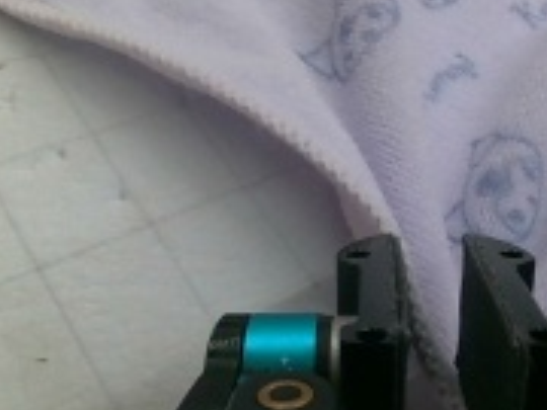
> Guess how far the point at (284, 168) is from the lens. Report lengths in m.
0.124m or so.
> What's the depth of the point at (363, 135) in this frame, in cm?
Estimated at 13.5cm.
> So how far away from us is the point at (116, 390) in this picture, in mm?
The point at (116, 390) sits about 104mm away.
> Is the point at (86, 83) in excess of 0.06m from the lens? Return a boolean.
True
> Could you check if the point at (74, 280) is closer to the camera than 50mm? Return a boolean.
False
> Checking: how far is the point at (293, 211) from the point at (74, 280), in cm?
Straight line: 4.0cm.
